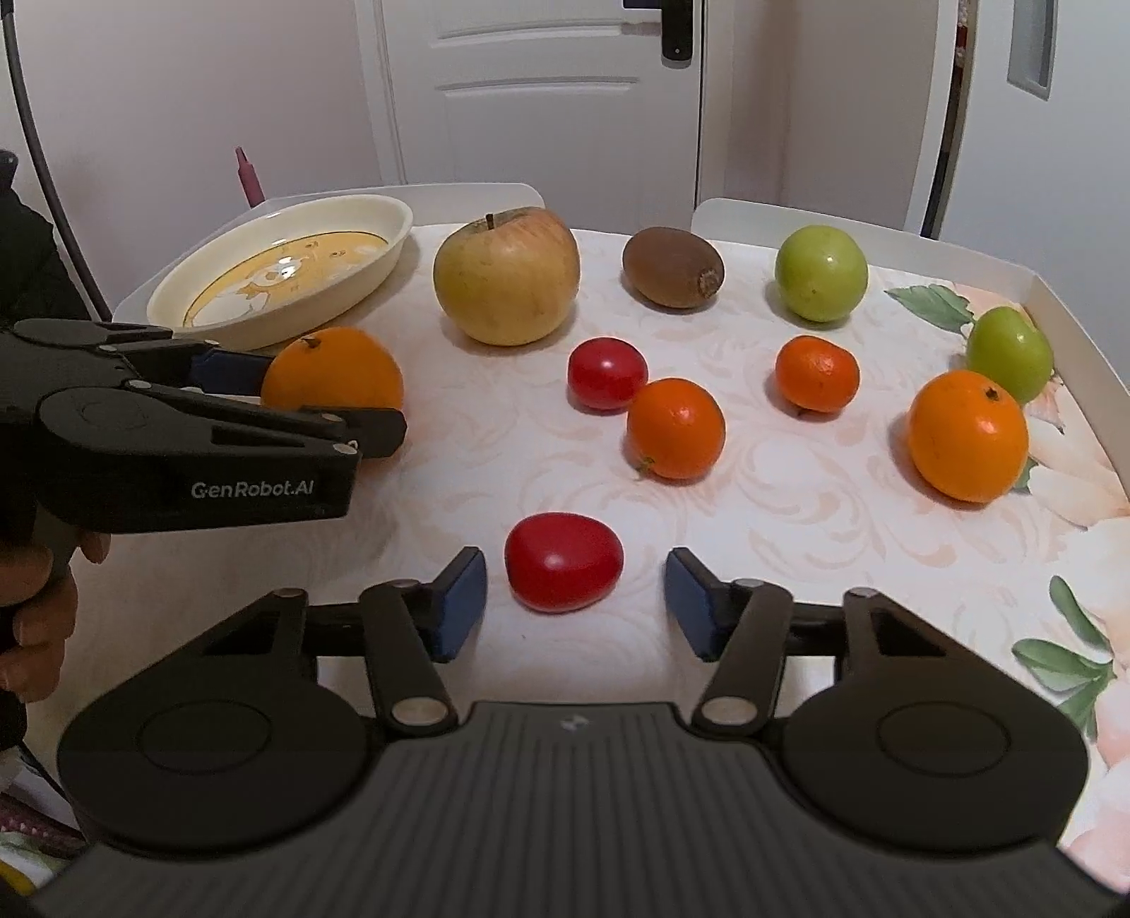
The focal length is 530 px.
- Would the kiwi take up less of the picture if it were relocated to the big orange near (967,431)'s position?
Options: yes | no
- no
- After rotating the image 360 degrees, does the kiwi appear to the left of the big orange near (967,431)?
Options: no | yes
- yes
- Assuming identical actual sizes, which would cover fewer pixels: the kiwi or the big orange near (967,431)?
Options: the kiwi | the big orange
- the kiwi
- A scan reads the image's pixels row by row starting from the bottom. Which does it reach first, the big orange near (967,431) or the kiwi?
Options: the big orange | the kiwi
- the big orange
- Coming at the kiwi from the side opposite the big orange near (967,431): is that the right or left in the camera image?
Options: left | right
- left
